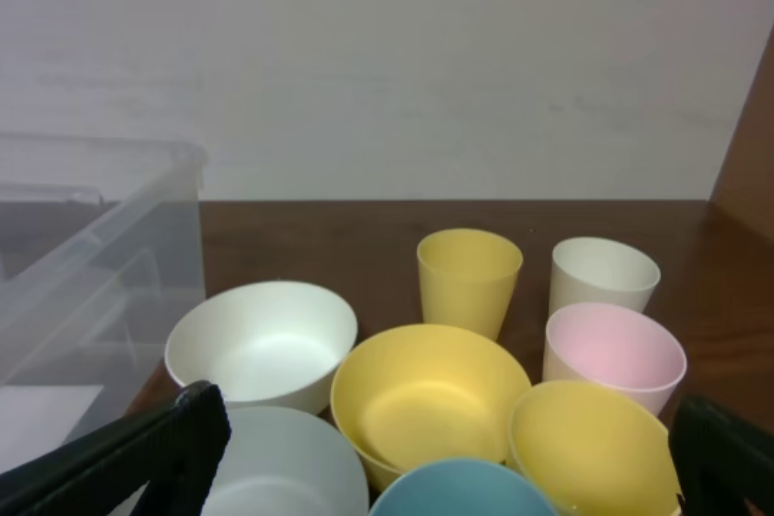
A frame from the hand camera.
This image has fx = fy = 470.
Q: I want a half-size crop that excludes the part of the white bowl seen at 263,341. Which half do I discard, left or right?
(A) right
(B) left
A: (B)
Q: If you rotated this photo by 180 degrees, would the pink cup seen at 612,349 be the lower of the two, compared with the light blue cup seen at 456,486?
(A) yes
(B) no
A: (A)
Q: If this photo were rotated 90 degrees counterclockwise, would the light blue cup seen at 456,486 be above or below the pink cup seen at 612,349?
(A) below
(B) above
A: (A)
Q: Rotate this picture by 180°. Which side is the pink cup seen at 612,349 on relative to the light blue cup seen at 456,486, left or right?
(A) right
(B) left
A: (B)
